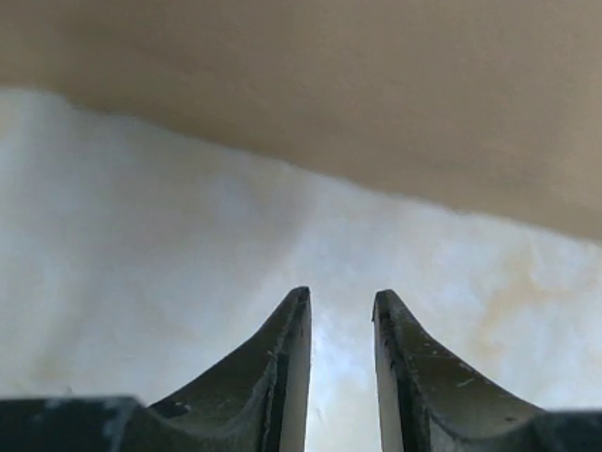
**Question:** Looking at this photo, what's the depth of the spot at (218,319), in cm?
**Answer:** Around 17.8 cm.

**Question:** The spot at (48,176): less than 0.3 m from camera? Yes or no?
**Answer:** Yes.

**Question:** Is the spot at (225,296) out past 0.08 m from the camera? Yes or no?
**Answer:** Yes.

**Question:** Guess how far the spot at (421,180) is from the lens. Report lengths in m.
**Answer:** Around 0.191 m.

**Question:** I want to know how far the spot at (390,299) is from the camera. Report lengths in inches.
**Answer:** Around 5.2 in.

